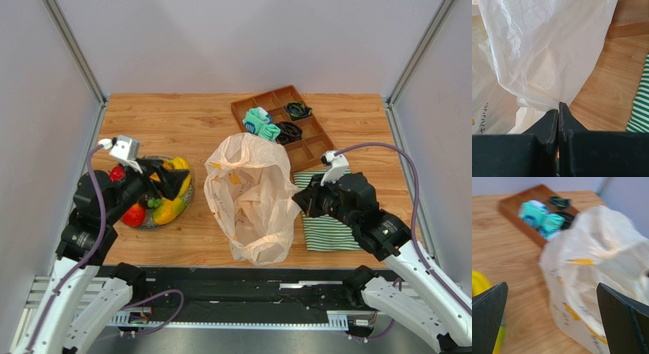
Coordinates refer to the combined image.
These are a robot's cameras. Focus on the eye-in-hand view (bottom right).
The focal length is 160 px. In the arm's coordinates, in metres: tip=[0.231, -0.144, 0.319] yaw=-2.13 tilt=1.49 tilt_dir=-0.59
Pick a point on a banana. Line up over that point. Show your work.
Banana: at (472, 280)
Going straight down, the gripper lands at: (518, 343)
Gap right in the picture ≈ -0.126 m
Gap up in the picture ≈ 0.112 m
Picture right, in the arm's axes = (cos(yaw), sin(yaw)) = (cos(-2.13), sin(-2.13)) = (-0.531, -0.848)
Picture up, in the arm's axes = (-sin(yaw), cos(yaw)) = (0.848, -0.531)
Move = gap right · picture right + gap up · picture up = -0.126 · (-0.531, -0.848) + 0.112 · (0.848, -0.531) = (0.162, 0.047) m
Target = tip + move = (0.231, -0.144) + (0.162, 0.047) = (0.393, -0.097) m
Distance to move = √(0.162² + 0.047²) = 0.169 m
Lined up to begin with (within 0.02 m)? 0.169 ≥ 0.02, so no
